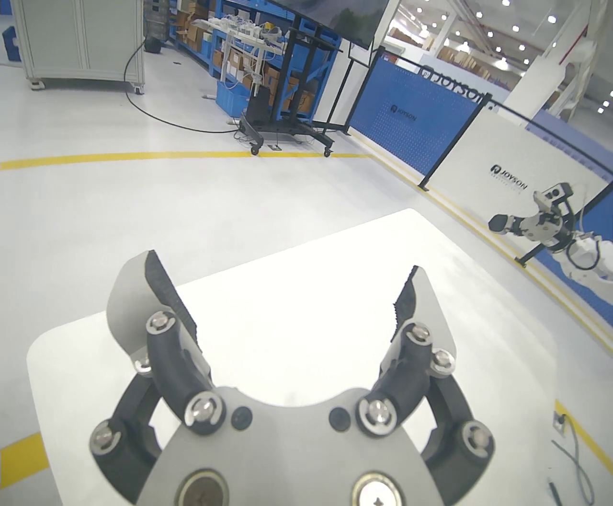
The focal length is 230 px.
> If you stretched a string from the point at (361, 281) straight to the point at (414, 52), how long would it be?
Approximately 5046 mm
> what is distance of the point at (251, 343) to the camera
Approximately 309 mm
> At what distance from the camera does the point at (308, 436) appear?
Approximately 53 mm
